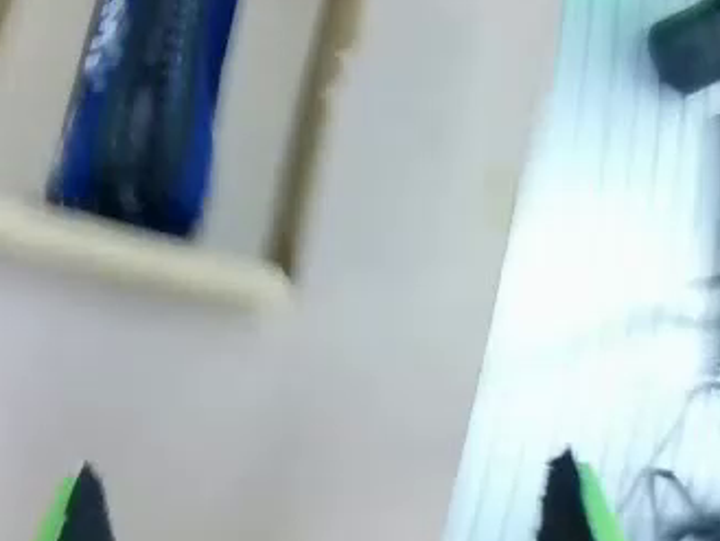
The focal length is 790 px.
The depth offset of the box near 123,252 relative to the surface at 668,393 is -38.8 cm.
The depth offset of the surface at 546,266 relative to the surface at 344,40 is 28.3 cm.
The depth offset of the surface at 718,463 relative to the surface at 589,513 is 62.5 cm.
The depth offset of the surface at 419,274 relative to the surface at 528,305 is -19.1 cm.
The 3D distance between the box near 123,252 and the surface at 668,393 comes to 57.3 cm.
